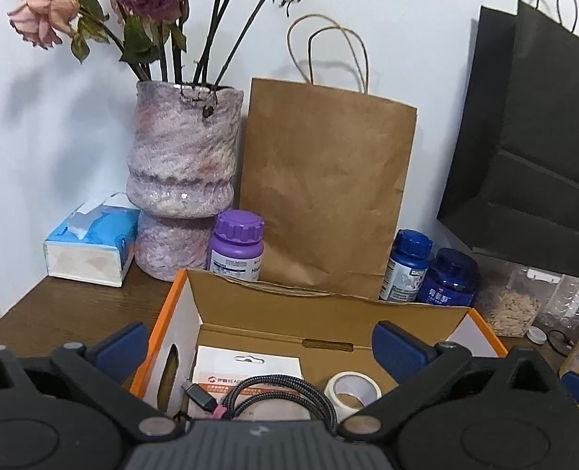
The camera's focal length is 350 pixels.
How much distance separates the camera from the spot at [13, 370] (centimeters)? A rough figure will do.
Its depth is about 6 cm.
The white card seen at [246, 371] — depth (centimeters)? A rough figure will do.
Somewhere near 28 cm.
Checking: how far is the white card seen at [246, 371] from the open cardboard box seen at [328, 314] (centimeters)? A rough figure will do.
It's about 11 cm.
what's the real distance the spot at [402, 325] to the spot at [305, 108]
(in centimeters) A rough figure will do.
The distance is about 27 cm.
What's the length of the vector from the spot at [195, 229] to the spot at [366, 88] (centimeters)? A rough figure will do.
Looks like 28 cm.
